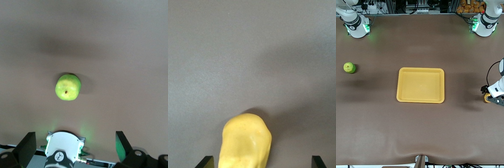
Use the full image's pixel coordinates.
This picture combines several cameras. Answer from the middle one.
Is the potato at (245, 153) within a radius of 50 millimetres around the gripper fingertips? Yes.
